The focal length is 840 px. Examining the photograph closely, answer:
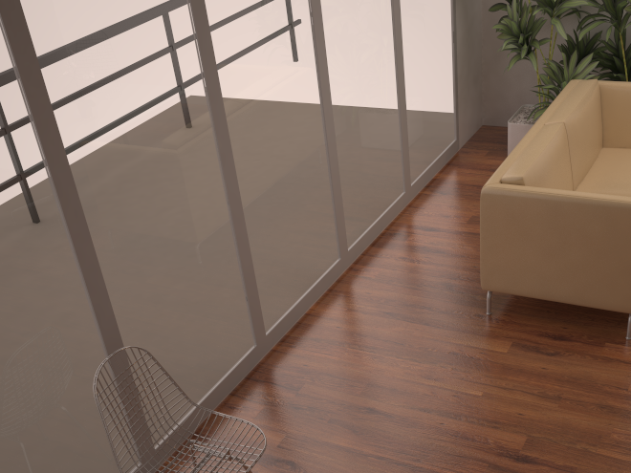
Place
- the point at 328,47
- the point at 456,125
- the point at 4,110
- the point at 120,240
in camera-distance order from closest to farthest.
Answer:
the point at 4,110
the point at 120,240
the point at 328,47
the point at 456,125

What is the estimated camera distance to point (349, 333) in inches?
190

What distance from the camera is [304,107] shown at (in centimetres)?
478

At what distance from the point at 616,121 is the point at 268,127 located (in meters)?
2.56

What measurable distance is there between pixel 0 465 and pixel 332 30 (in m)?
3.01

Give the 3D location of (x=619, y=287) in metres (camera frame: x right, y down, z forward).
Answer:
(1.57, 0.26, 4.36)

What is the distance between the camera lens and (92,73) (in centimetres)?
335

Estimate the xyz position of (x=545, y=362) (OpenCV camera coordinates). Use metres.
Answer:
(1.21, 0.66, 4.38)

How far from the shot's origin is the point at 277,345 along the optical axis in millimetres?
4822

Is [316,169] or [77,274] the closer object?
[77,274]

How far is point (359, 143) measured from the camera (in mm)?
5424

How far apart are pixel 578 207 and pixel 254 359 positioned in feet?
6.18

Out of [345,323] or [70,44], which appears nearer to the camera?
[70,44]

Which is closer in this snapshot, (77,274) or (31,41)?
(31,41)

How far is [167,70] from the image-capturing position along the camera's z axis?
3733 mm

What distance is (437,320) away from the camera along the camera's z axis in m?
4.86

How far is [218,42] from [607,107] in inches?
115

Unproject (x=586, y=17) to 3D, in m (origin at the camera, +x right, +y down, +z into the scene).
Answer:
(1.92, -1.54, 6.20)

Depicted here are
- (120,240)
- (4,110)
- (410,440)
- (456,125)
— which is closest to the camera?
(4,110)

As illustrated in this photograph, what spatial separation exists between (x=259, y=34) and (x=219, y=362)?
165cm

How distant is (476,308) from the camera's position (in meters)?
4.92

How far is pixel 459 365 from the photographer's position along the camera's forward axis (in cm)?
444

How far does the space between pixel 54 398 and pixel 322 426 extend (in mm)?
1375
